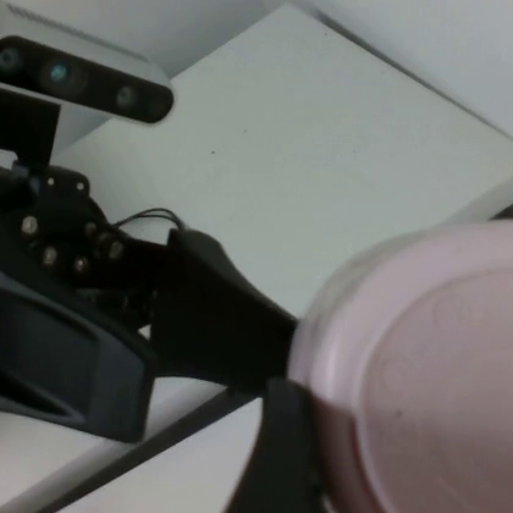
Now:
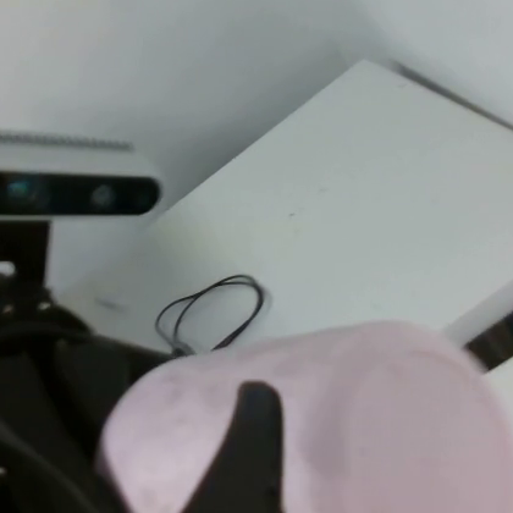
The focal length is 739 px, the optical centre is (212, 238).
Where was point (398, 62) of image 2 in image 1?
[319, 10]
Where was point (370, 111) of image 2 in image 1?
[292, 56]
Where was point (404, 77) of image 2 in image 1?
[327, 25]
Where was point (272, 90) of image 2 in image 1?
[197, 25]
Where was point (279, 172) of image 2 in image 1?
[198, 110]
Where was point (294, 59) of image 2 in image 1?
out of view
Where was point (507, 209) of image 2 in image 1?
[418, 162]
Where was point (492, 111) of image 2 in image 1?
[411, 67]
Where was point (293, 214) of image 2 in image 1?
[212, 153]
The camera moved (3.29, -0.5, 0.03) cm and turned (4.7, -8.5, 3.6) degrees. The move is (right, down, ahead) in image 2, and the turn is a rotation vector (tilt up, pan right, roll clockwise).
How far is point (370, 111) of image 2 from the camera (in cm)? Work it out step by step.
Same point in image 1: (292, 56)
Lens distortion: small
Without the rotation = (292, 56) rotated by (-4.7, 8.5, -3.6) degrees = (393, 107)
Shift in x = 393 - 370 = 23 px
Pixels from centre = 393 - 212 = 181 px
Depth = (focal length * move right - pixels from centre * move ahead) / shift = (739 * 3.29 - 181 * 0.03) / 23 = (2431.31 - 5.43) / 23 = 2425.88 / 23 = 105.5 cm
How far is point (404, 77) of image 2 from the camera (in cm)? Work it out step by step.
Same point in image 1: (327, 25)
Lens distortion: small
Without the rotation = (327, 25) rotated by (-4.7, 8.5, -3.6) degrees = (427, 73)
Shift in x = 427 - 404 = 23 px
Pixels from centre = 427 - 212 = 215 px
Depth = (focal length * move right - pixels from centre * move ahead) / shift = (739 * 3.29 - 215 * 0.03) / 23 = (2431.31 - 6.45) / 23 = 2424.86 / 23 = 105.4 cm
